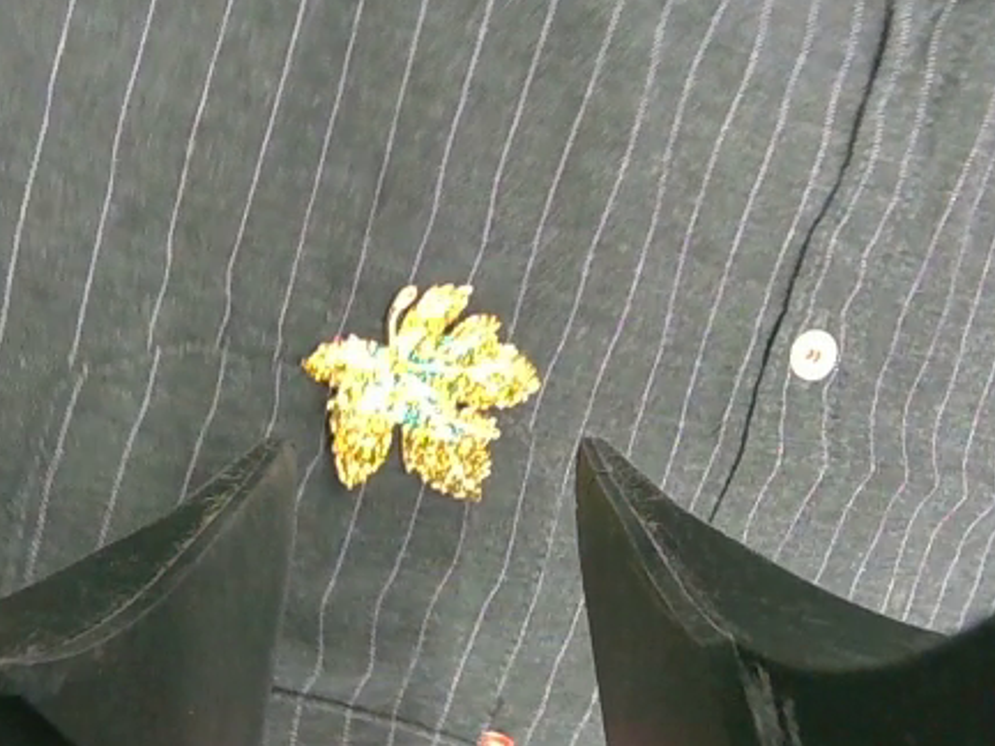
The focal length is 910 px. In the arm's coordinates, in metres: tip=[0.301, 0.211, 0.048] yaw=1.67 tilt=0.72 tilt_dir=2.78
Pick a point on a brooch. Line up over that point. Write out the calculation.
Brooch: at (441, 371)
Going straight down, the gripper lands at: (382, 410)
Error right in the image ≈ 0.013 m
Error up in the image ≈ 0.006 m
Image right, in the arm's axes = (cos(yaw), sin(yaw)) = (cos(1.67), sin(1.67)) = (-0.099, 0.995)
Image up, in the arm's axes = (-sin(yaw), cos(yaw)) = (-0.995, -0.099)
Move = error right * image right + error up * image up = 0.013 * (-0.099, 0.995) + 0.006 * (-0.995, -0.099) = (-0.007, 0.012) m
Target = tip + move = (0.301, 0.211) + (-0.007, 0.012) = (0.294, 0.223) m
Distance to move = sqrt((-0.007)^2 + 0.012^2) = 0.014 m
Lined up before the move (within 0.02 m)? 0.014 < 0.02, so yes
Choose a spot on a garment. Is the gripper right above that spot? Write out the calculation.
Garment: at (127, 81)
Going straight down, the gripper lands at: (382, 410)
Error right in the image ≈ -0.041 m
Error up in the image ≈ 0.061 m
Image right, in the arm's axes = (cos(yaw), sin(yaw)) = (cos(1.67), sin(1.67)) = (-0.099, 0.995)
Image up, in the arm's axes = (-sin(yaw), cos(yaw)) = (-0.995, -0.099)
Move = error right * image right + error up * image up = -0.041 * (-0.099, 0.995) + 0.061 * (-0.995, -0.099) = (-0.057, -0.047) m
Target = tip + move = (0.301, 0.211) + (-0.057, -0.047) = (0.244, 0.164) m
Distance to move = sqrt((-0.057)^2 + (-0.047)^2) = 0.074 m
Lined up (within 0.02 m)? 0.074 >= 0.02, so no
